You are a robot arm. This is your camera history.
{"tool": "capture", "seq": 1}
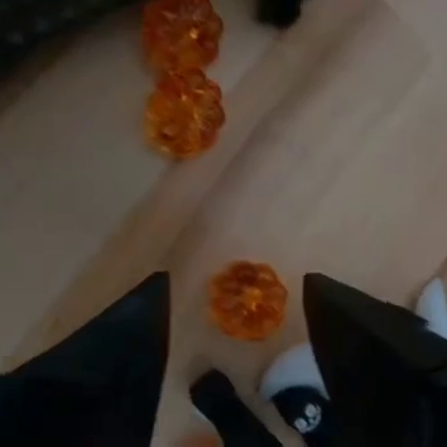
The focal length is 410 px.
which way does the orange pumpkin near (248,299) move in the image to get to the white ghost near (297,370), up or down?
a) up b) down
b)
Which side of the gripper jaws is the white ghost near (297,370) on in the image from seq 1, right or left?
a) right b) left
a)
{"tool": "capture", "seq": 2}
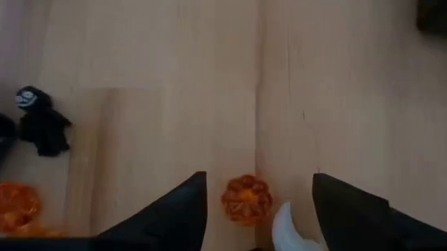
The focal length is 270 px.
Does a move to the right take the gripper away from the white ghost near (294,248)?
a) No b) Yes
a)
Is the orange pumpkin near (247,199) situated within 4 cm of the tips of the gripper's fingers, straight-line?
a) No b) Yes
b)
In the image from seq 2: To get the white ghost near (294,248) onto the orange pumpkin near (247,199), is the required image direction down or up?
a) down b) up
b)
